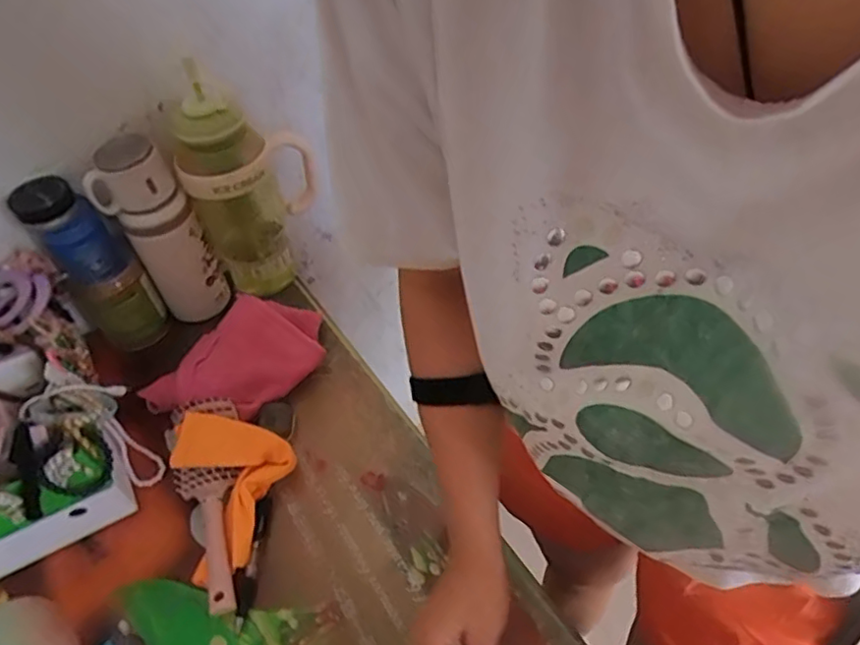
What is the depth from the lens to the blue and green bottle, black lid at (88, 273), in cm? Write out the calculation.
Edges: (34, 178), (151, 345)
Physical size across the line of sight ≈ 23.9 cm
Size in the image = sqrt((151 - 34)^2 + (345 - 178)^2) = 204 px
Focal length ≈ 610 px
Distance = focal length * physical size / size in the image = 610 * 23.9 / 204 = 71.5 cm
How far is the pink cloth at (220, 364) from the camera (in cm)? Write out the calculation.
Edges: (155, 412), (271, 300)
Physical size across the line of sight ≈ 19.2 cm
Size in the image = sqrt((271 - 155)^2 + (412 - 300)^2) = 161 px
Distance = focal length * physical size / size in the image = 610 * 19.2 / 161 = 72.7 cm
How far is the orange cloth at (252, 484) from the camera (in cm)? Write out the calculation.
Edges: (290, 443), (230, 567)
Physical size across the line of sight ≈ 13.9 cm
Size in the image = sqrt((290 - 230)^2 + (567 - 443)^2) = 138 px
Distance = focal length * physical size / size in the image = 610 * 13.9 / 138 = 61.4 cm
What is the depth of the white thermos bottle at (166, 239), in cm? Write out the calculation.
Edges: (102, 143), (216, 316)
Physical size across the line of sight ≈ 24.9 cm
Size in the image = sqrt((216 - 102)^2 + (316 - 143)^2) = 207 px
Distance = focal length * physical size / size in the image = 610 * 24.9 / 207 = 73.4 cm
